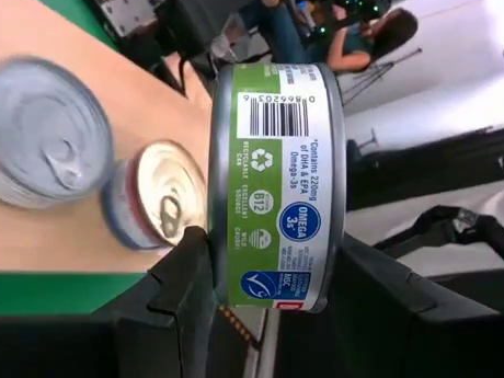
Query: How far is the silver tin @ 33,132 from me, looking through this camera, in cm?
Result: 19.5 centimeters.
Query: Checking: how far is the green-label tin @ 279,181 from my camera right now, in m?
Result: 0.086 meters.
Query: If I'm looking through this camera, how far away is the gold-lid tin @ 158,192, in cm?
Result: 26.6 centimeters.
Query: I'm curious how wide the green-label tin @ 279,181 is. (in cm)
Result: 3.3 centimeters.
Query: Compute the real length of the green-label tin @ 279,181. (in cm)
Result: 6.7 centimeters.
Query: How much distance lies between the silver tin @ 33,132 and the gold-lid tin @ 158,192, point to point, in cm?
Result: 9.6 centimeters.
